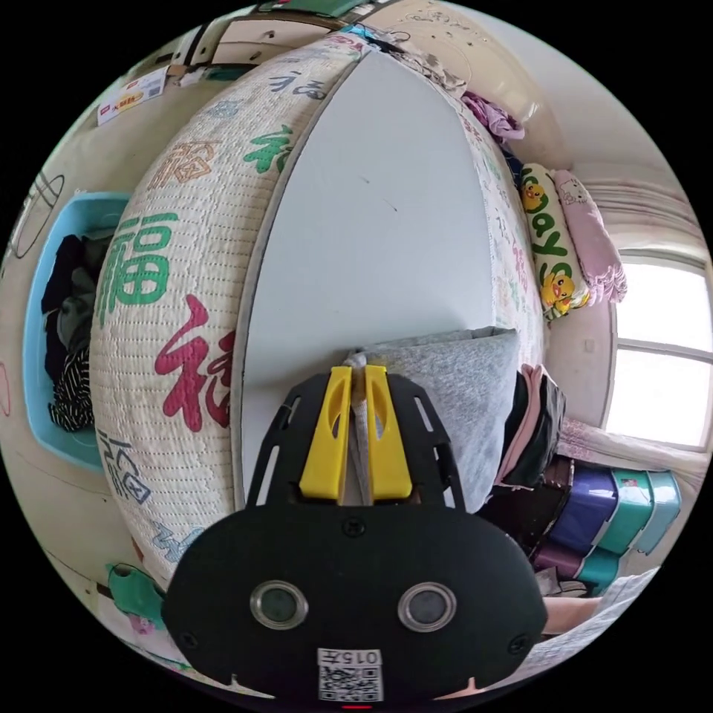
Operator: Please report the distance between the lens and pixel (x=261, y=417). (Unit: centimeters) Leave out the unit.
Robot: 16.3
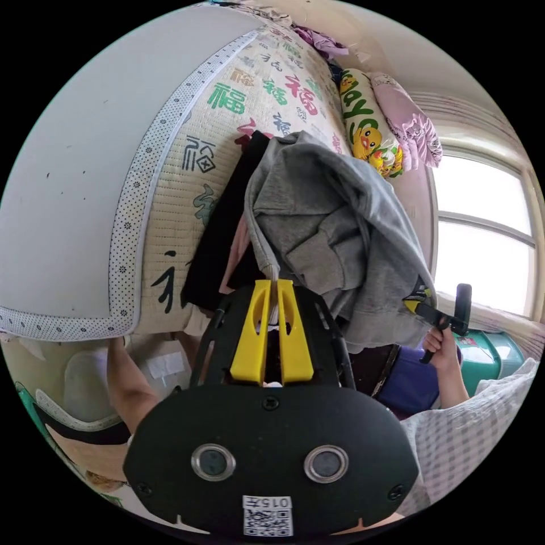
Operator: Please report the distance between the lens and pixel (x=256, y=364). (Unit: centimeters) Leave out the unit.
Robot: 6.4
